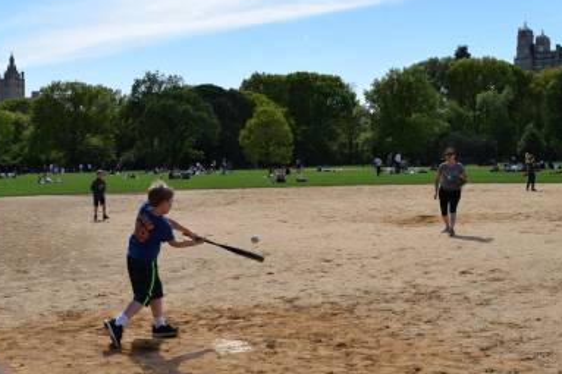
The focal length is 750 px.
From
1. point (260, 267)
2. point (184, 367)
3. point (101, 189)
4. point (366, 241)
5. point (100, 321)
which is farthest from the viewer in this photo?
point (101, 189)

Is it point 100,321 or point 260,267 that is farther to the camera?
point 260,267

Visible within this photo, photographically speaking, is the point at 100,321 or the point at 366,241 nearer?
the point at 100,321

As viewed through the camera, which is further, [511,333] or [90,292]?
[90,292]

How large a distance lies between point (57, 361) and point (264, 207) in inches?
865

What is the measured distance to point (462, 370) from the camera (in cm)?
709

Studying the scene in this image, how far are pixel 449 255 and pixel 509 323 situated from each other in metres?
5.65

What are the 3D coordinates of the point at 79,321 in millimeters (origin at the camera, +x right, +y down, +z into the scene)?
(-2581, 1733, 9571)

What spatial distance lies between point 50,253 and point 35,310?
6617mm

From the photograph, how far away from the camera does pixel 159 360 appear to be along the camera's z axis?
770 cm

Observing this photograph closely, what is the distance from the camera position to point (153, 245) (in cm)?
893

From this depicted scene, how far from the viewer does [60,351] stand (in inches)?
316

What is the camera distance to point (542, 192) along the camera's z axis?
33889 mm

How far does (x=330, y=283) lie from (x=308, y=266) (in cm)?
199

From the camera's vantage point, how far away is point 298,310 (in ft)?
32.9

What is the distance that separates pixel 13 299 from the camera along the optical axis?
1110cm

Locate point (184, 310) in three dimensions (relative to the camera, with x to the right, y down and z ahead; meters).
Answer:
(-1.33, 1.69, 10.23)

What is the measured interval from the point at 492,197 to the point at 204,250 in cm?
1827

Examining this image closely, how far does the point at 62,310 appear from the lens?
10.4m

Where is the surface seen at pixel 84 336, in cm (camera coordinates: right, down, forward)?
(-231, 175, 874)

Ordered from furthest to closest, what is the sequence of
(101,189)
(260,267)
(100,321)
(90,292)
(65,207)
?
(65,207) → (101,189) → (260,267) → (90,292) → (100,321)

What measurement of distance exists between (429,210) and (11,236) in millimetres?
13596

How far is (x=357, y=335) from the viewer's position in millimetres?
8528
